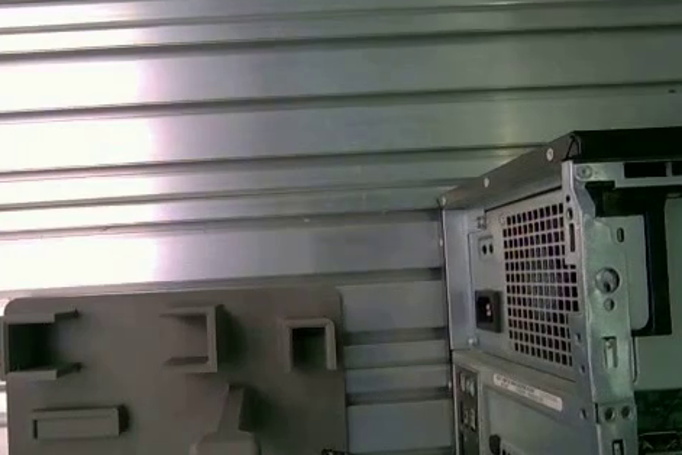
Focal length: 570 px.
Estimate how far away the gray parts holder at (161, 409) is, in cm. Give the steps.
True span ≈ 21.6 cm
Edges: (9, 448), (345, 432)
Span in pixels = sqrt((345 - 9)^2 + (448 - 432)^2) = 336 px
Depth = focal length * true span / span in pixels = 570 * 21.6 / 336 = 36.6 cm
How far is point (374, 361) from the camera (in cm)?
37.9
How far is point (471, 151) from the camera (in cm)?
38.5
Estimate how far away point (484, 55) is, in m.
0.388
